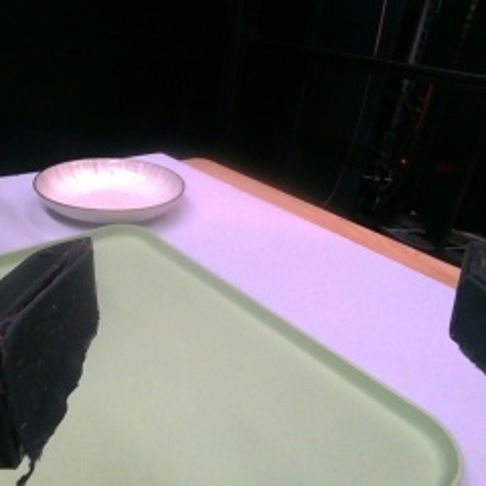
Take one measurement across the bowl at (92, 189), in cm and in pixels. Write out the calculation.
Actual size ≈ 17.7 cm
Opposite edges: (37, 190), (183, 190)
Size in the image = 183 - 37 = 146 px
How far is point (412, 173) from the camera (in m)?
2.313
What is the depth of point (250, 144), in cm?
133.5
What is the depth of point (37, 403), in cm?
7.6
